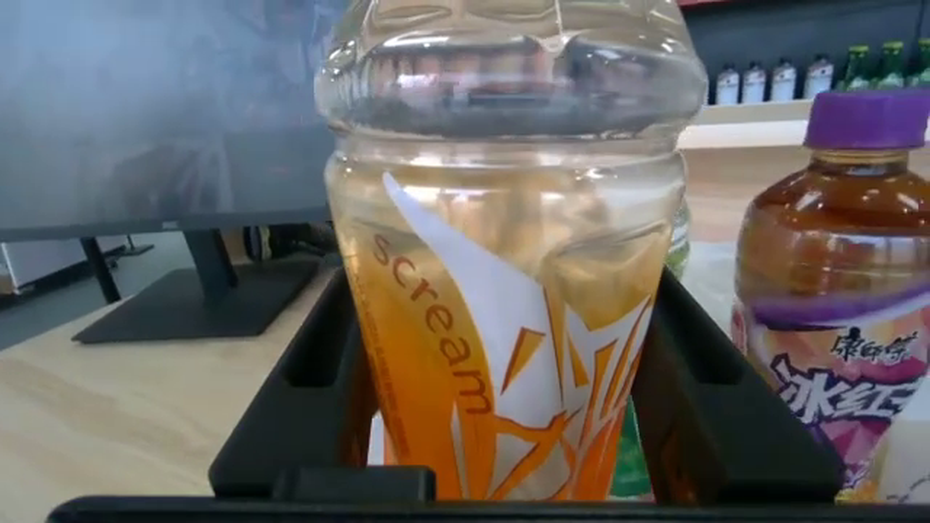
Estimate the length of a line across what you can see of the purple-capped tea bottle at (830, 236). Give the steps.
Actual size: about 12.3 cm
Edge pixels: (830, 93), (830, 442)
Size in the image = 442 - 93 = 349 px
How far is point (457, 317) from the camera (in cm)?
7.3
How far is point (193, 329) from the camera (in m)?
0.53
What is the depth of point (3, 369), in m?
0.52
